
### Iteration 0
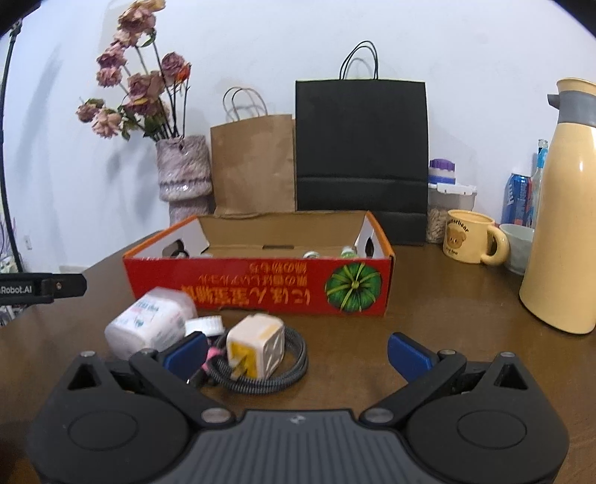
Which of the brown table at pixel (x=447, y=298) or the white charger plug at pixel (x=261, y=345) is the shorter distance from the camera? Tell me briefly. The white charger plug, by the look of it.

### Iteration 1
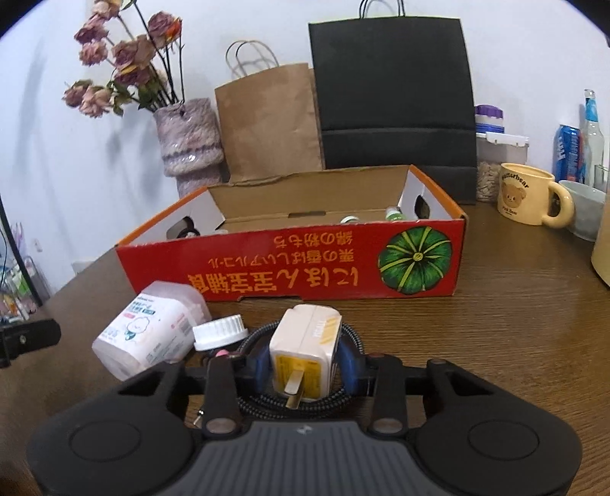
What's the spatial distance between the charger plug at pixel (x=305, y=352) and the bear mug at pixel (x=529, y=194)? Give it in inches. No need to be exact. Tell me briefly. Straight line: 16 in.
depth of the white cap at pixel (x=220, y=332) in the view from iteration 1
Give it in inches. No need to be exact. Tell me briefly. Around 7 in.
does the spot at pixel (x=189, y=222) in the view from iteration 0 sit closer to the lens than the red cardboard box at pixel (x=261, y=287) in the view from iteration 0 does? No

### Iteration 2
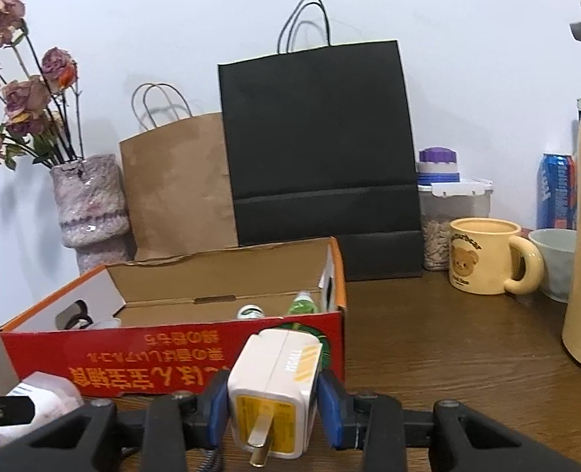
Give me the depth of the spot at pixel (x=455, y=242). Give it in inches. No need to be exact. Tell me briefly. I'd say 17 in.
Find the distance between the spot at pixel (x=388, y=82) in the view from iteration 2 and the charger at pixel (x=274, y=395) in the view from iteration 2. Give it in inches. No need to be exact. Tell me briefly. Just about 18 in.
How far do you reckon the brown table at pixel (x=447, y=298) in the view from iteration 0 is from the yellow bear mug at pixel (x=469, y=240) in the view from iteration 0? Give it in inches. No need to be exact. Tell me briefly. Approximately 6 in.
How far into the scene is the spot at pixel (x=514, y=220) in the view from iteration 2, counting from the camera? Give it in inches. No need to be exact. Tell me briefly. About 23 in from the camera.
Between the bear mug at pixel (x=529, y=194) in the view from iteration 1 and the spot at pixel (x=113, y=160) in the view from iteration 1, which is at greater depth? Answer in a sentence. The spot at pixel (x=113, y=160) in the view from iteration 1 is the more distant one.
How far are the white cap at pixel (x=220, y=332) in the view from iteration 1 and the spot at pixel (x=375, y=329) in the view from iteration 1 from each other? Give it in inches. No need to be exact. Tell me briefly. Roughly 4 in.
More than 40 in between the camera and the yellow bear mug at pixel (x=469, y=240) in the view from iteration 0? No
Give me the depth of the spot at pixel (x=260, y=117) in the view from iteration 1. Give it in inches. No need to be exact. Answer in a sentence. The spot at pixel (x=260, y=117) in the view from iteration 1 sits about 19 in away.
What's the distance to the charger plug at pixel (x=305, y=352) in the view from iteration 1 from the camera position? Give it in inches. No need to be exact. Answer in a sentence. The camera is 5 in from the charger plug at pixel (x=305, y=352) in the view from iteration 1.
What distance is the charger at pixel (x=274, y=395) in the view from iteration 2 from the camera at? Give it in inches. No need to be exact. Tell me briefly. Around 5 in.
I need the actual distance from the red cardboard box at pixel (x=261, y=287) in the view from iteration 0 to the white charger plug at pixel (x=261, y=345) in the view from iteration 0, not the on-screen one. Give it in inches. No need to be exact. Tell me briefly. Roughly 4 in in a straight line.
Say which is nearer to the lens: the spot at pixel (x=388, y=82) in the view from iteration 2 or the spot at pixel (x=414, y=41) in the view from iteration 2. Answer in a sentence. Pretty sure it's the spot at pixel (x=388, y=82) in the view from iteration 2.
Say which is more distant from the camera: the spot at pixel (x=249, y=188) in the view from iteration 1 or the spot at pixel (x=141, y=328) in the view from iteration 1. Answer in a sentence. The spot at pixel (x=249, y=188) in the view from iteration 1 is the farther one.
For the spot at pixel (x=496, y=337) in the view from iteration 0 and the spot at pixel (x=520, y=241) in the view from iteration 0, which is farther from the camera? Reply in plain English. Farther: the spot at pixel (x=520, y=241) in the view from iteration 0
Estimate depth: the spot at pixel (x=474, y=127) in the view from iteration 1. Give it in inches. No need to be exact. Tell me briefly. Estimated at 14 in.
